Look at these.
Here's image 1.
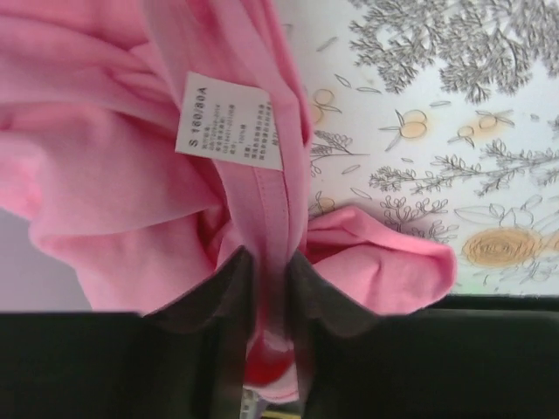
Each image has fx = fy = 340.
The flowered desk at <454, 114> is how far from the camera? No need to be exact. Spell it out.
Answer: One hundred forty-eight millimetres
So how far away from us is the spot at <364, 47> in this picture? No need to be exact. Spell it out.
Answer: One hundred thirty-five millimetres
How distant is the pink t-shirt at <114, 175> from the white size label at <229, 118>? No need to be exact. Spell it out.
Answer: Fifty-seven millimetres
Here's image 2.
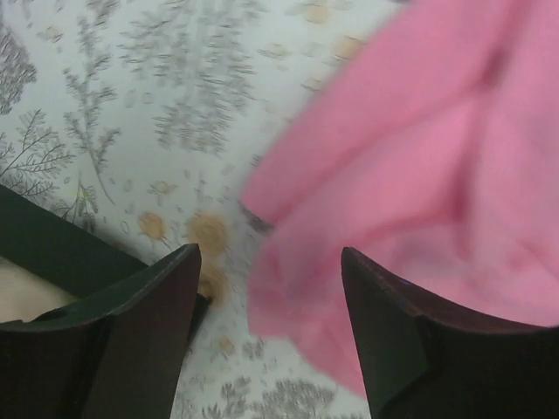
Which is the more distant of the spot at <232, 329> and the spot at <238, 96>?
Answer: The spot at <232, 329>
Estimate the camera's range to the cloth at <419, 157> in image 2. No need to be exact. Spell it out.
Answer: One hundred sixty-six millimetres
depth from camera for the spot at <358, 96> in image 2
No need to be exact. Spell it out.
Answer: One hundred seventy-seven millimetres
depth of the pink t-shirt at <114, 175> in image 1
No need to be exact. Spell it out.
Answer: One hundred forty-three millimetres
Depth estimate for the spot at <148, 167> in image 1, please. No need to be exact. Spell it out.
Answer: One hundred forty-eight millimetres
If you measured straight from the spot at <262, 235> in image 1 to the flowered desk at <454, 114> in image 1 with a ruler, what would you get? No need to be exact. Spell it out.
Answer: One hundred millimetres
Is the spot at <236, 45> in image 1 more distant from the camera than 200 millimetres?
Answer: No
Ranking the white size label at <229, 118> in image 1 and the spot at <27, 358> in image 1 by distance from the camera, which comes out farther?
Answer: The white size label at <229, 118> in image 1
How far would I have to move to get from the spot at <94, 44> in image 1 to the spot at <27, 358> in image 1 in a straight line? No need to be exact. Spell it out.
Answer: One hundred forty-four millimetres
